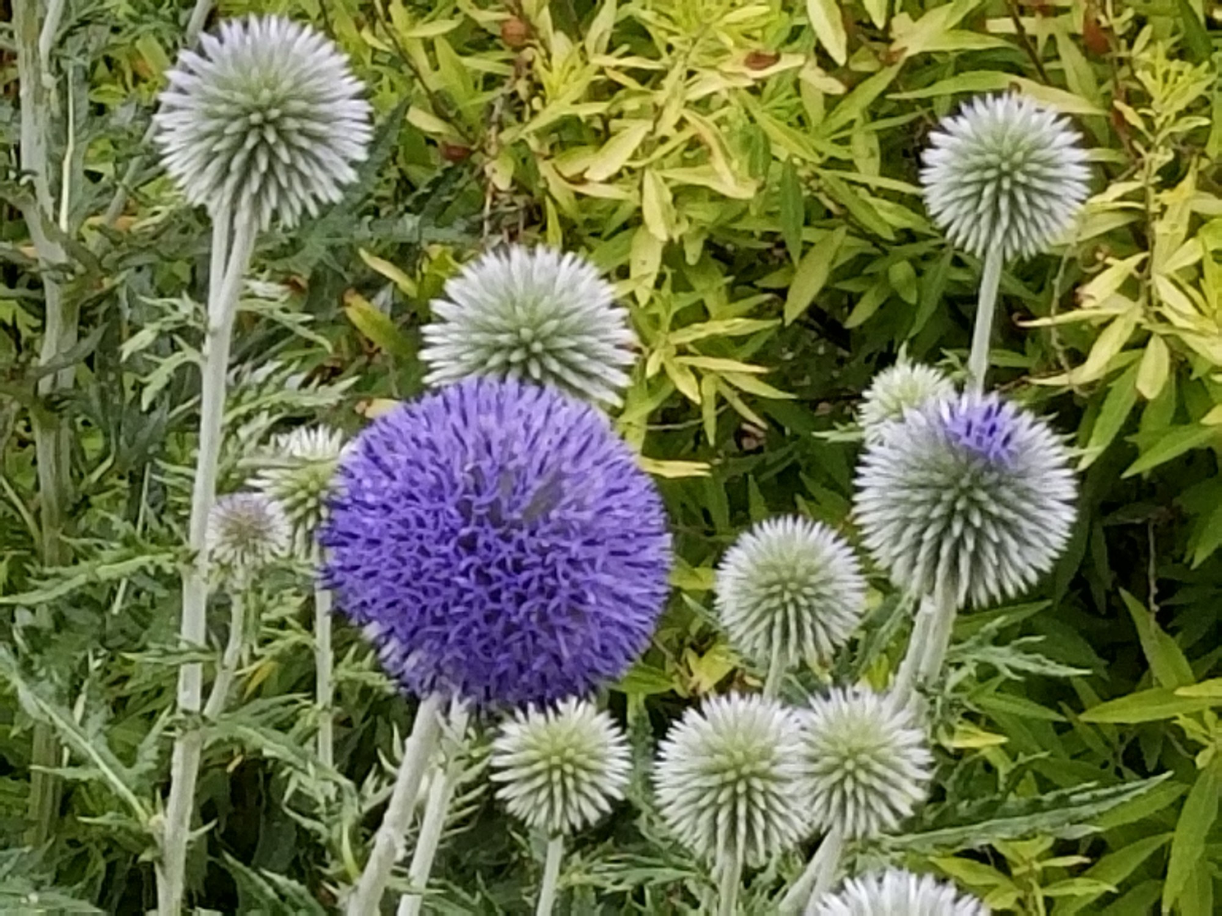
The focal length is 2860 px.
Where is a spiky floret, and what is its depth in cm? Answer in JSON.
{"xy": [966, 498], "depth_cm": 47.5}
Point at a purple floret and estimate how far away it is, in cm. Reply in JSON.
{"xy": [497, 544], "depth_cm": 39.8}
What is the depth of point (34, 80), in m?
0.544
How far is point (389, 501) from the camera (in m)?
0.405
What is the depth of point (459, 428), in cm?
40.4
